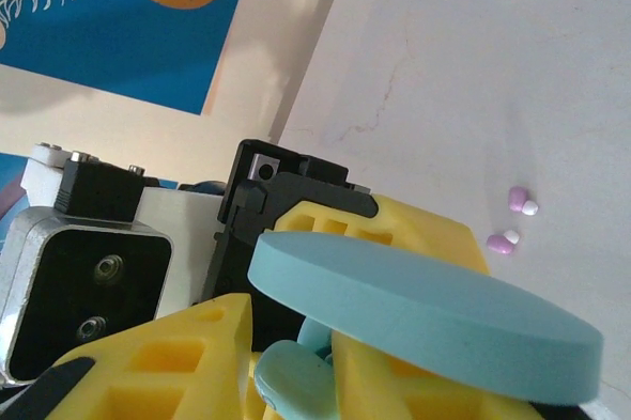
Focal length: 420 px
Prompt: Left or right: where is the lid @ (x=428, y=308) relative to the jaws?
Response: right

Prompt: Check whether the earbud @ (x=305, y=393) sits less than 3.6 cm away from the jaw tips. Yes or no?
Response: yes

